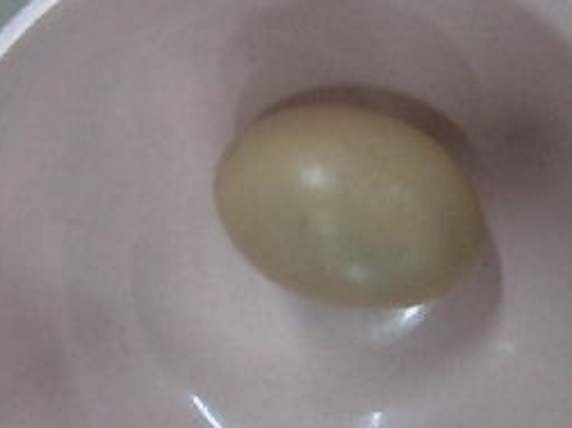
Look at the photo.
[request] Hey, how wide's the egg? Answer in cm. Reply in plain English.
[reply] 5.3 centimeters wide.
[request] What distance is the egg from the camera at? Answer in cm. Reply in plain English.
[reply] It's about 20.7 centimeters away.
